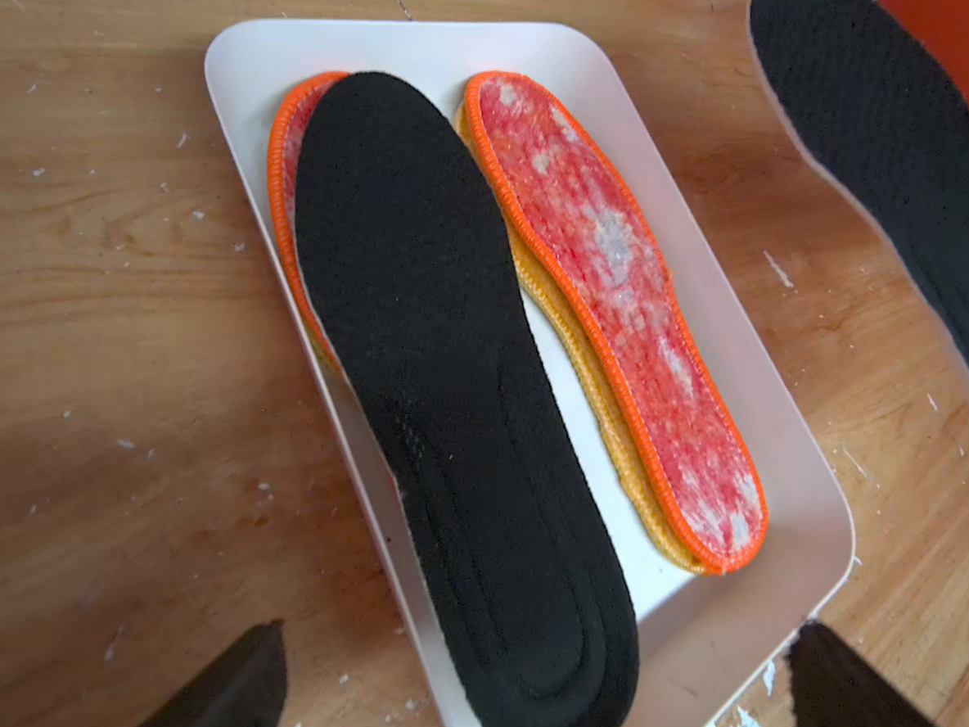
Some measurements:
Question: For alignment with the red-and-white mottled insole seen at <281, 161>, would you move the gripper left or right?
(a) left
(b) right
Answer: a

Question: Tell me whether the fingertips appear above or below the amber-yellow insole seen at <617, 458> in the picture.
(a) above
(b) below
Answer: b

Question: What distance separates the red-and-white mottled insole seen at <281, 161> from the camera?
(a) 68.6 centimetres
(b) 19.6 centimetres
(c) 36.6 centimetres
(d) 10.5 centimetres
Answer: b

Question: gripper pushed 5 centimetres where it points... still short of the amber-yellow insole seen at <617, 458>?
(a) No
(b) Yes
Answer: b

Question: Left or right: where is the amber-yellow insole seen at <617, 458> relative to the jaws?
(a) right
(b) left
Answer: a

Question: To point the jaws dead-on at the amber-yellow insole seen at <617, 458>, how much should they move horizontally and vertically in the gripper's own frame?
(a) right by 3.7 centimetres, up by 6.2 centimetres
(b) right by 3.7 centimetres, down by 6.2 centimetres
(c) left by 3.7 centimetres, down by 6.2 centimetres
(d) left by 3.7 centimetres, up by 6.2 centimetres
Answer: b

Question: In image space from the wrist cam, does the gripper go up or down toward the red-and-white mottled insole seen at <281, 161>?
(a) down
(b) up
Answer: b

